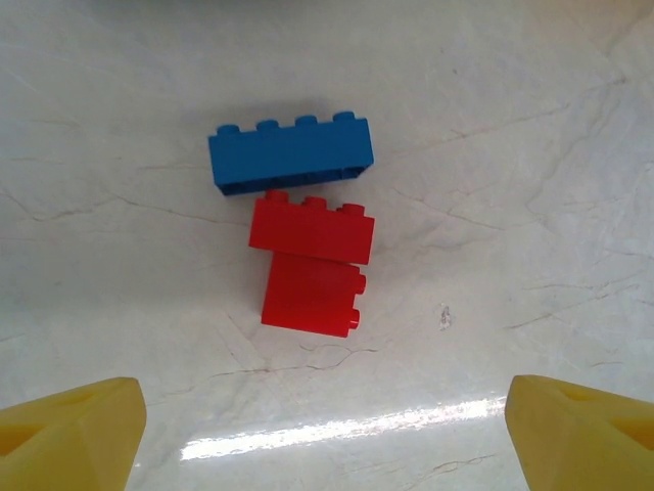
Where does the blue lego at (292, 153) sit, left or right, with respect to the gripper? Left
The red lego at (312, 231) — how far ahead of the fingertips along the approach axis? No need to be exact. 8 centimeters
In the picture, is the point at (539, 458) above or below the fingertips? Below
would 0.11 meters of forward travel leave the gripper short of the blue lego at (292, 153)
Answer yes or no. No
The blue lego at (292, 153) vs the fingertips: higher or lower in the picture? Higher
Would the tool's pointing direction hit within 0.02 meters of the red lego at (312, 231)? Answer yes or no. Yes
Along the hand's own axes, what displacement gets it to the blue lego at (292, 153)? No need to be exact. Left 1 centimeter; up 4 centimeters; forward 9 centimeters
